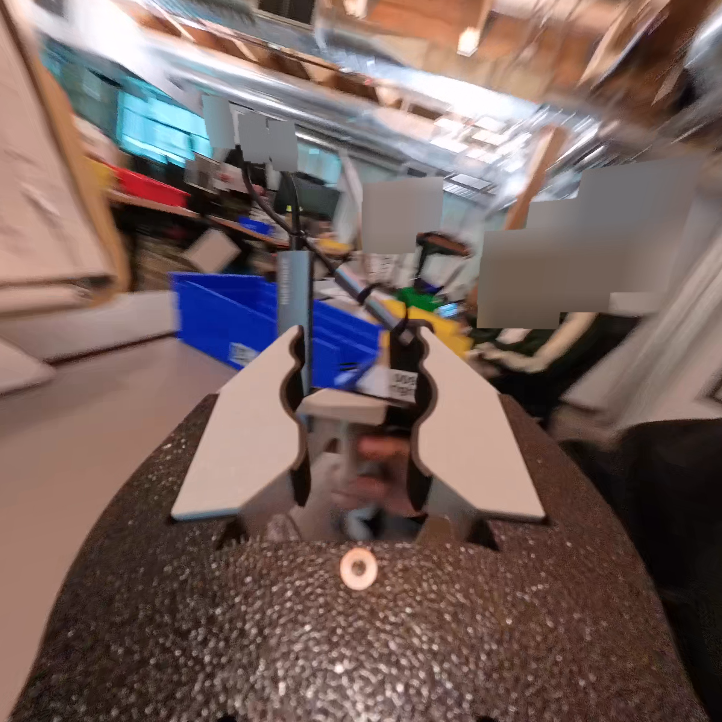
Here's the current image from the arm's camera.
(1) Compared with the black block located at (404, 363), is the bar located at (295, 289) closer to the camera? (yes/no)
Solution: Yes.
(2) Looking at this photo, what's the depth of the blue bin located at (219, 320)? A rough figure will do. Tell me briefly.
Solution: Depth: 44 cm.
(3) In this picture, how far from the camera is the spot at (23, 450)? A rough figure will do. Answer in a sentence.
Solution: It's about 24 cm away.
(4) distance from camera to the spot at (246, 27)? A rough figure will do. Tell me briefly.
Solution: Close to 322 cm.
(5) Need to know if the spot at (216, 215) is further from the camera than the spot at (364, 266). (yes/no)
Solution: Yes.
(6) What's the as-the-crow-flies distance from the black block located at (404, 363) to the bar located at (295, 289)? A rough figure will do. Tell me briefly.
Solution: About 16 cm, straight-line.
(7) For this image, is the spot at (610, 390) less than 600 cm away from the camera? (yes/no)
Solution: Yes.
